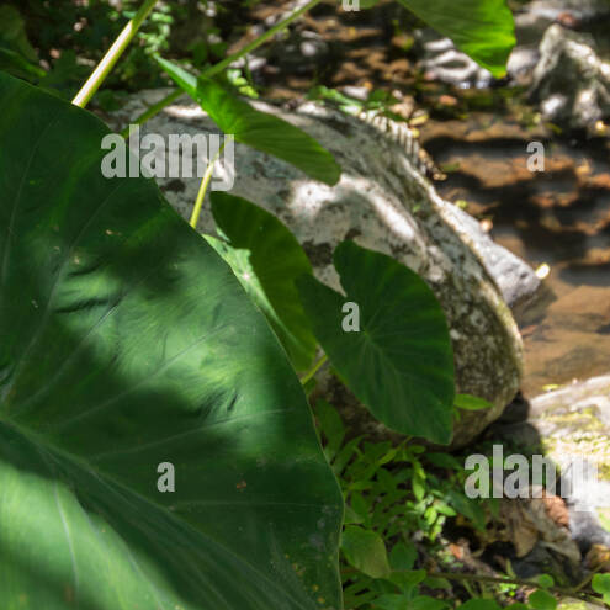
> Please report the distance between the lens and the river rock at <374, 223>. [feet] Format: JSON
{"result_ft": 5.3}
